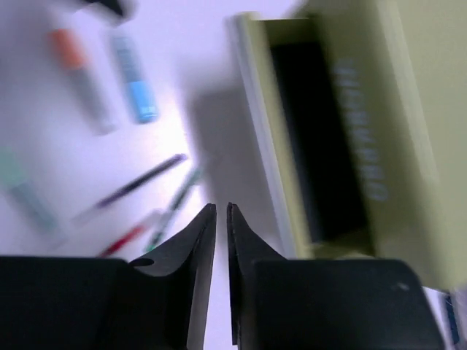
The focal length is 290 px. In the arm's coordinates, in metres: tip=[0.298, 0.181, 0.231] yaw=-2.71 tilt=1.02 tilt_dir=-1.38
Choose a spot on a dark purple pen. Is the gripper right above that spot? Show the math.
Dark purple pen: at (104, 203)
Spot straight below the gripper: (164, 205)
Gap right in the image ≈ -0.067 m
Gap up in the image ≈ 0.002 m
Image right, in the arm's axes = (cos(yaw), sin(yaw)) = (cos(-2.71), sin(-2.71)) = (-0.908, -0.418)
Image up, in the arm's axes = (-sin(yaw), cos(yaw)) = (0.418, -0.908)
Move = gap right · image right + gap up · image up = -0.067 · (-0.908, -0.418) + 0.002 · (0.418, -0.908) = (0.062, 0.026) m
Goal = tip + move = (0.298, 0.181) + (0.062, 0.026) = (0.360, 0.207) m
Distance to move = √(0.062² + 0.026²) = 0.067 m
Lined up (within 0.02 m)? 0.067 ≥ 0.02, so no
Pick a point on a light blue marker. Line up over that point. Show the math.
Light blue marker: at (139, 89)
Spot straight below the gripper: (164, 205)
Gap right in the image ≈ -0.035 m
Gap up in the image ≈ 0.139 m
Image right, in the arm's axes = (cos(yaw), sin(yaw)) = (cos(-2.71), sin(-2.71)) = (-0.908, -0.418)
Image up, in the arm's axes = (-sin(yaw), cos(yaw)) = (0.418, -0.908)
Move = gap right · image right + gap up · image up = -0.035 · (-0.908, -0.418) + 0.139 · (0.418, -0.908) = (0.090, -0.112) m
Goal = tip + move = (0.298, 0.181) + (0.090, -0.112) = (0.388, 0.069) m
Distance to move = √(0.090² + (-0.112)²) = 0.144 m
Already lined up (within 0.02 m)? 0.144 ≥ 0.02, so no
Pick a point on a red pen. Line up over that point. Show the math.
Red pen: at (151, 219)
Spot straight below the gripper: (164, 205)
Gap right in the image ≈ -0.015 m
Gap up in the image ≈ -0.015 m
Image right, in the arm's axes = (cos(yaw), sin(yaw)) = (cos(-2.71), sin(-2.71)) = (-0.908, -0.418)
Image up, in the arm's axes = (-sin(yaw), cos(yaw)) = (0.418, -0.908)
Move = gap right · image right + gap up · image up = -0.015 · (-0.908, -0.418) + (-0.015) · (0.418, -0.908) = (0.007, 0.020) m
Goal = tip + move = (0.298, 0.181) + (0.007, 0.020) = (0.305, 0.201) m
Distance to move = √(0.007² + 0.020²) = 0.021 m
Already lined up (within 0.02 m)? 0.021 ≥ 0.02, so no
